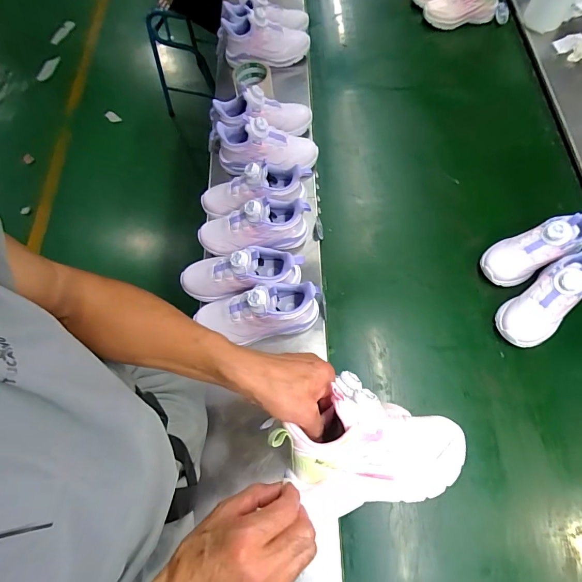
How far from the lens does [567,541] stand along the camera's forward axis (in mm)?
549

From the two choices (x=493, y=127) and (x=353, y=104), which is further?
(x=353, y=104)

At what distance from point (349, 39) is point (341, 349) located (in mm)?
887

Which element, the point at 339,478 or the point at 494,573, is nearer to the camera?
the point at 339,478

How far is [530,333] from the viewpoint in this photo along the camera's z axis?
63.0cm

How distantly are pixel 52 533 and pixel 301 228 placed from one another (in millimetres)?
586

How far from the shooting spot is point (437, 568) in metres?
0.544

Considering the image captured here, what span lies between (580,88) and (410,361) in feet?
2.539

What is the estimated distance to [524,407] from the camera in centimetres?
62.6

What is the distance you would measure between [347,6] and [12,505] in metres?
1.340

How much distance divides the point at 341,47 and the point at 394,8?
18.3 cm

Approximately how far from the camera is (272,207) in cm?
71.3

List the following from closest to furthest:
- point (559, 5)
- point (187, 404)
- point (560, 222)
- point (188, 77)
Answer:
point (187, 404) < point (560, 222) < point (559, 5) < point (188, 77)

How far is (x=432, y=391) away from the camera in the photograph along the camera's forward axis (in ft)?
2.140

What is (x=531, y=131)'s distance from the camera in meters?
0.839

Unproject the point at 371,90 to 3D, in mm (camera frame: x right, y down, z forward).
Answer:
(217, -538, 979)

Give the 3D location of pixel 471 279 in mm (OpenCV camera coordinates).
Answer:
(353, -23, 713)

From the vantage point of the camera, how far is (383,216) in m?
0.785

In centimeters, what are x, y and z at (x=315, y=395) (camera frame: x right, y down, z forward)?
(2.5, 10.6, 36.9)

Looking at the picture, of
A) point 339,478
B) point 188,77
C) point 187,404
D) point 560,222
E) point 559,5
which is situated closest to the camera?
point 339,478

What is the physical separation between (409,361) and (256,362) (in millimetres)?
407

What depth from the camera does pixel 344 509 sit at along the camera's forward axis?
35.9 cm

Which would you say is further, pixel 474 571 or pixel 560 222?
pixel 560 222
